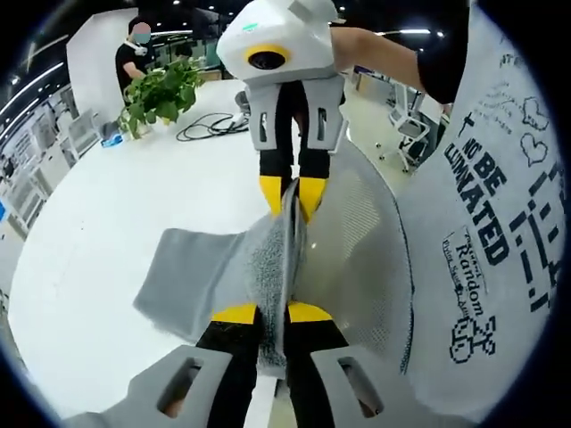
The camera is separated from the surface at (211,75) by 150.4 centimeters.
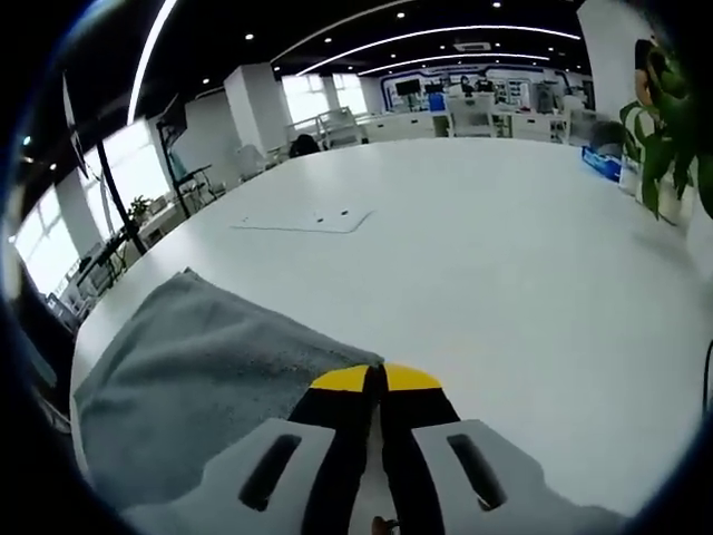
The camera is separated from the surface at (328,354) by 12.6 centimeters.
